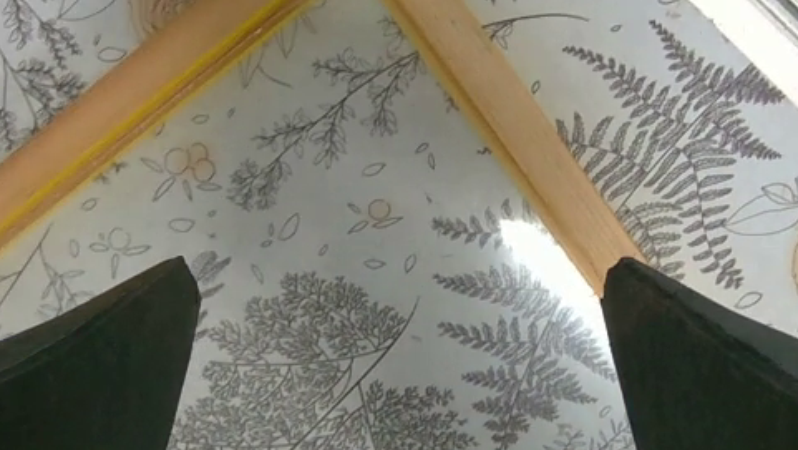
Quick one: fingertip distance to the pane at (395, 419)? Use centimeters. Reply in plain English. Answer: The gap from the gripper tips to the pane at (395, 419) is around 13.0 cm.
